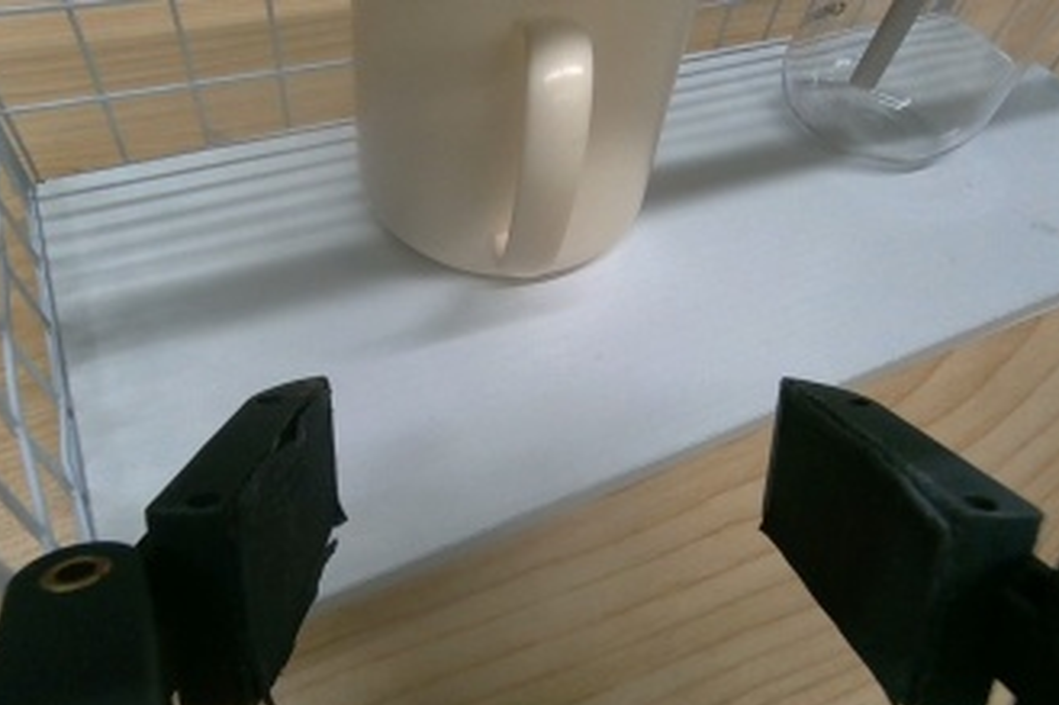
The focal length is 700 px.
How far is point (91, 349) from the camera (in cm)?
16.9
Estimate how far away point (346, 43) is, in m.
0.286
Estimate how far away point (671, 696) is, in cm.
15.0
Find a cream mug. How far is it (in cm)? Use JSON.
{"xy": [461, 194], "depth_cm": 16.7}
